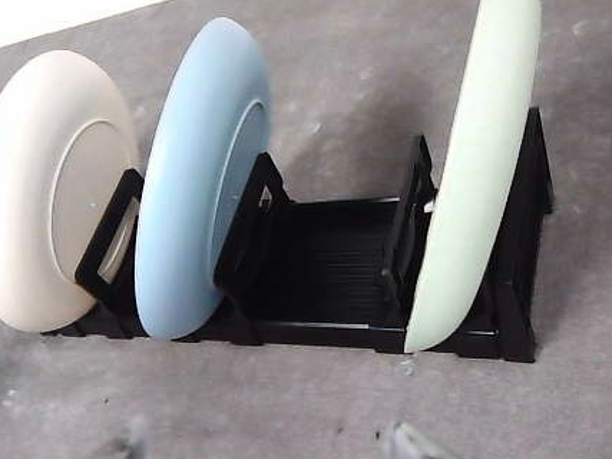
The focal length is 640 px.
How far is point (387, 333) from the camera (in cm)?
39.0
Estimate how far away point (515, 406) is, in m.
0.354
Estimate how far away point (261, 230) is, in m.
0.474
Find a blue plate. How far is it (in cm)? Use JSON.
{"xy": [215, 121], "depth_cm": 32.8}
